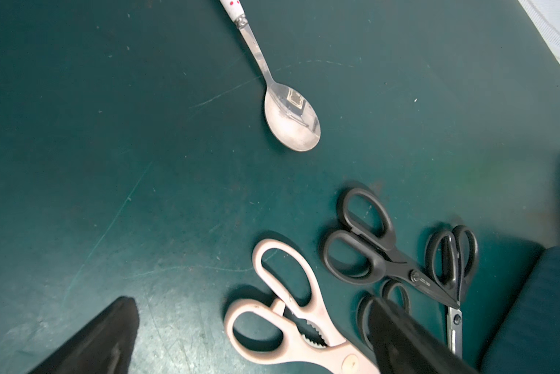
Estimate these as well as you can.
(1) What is the lateral distance, with direction, from the gripper tips to the pink-handled scissors, in millimeters?
Solution: 67 millimeters to the right
(2) Is the metal spoon on the left or right of the gripper as seen in the photo?
Solution: right
(3) Need depth of the pink-handled scissors from the camera. Give it in millimeters.
Solution: 194 millimeters
(4) Give the vertical distance between the gripper's pointing direction and the metal spoon in the hand-mounted camera view. Give it in millimeters.
Solution: 46 millimeters up
(5) Question for the scene: gripper goes 60 millimeters ahead in its facing direction — is the metal spoon still beyond it?
Solution: yes
(6) in gripper-cam coordinates, is the pink-handled scissors an up move or a down move?
Solution: down
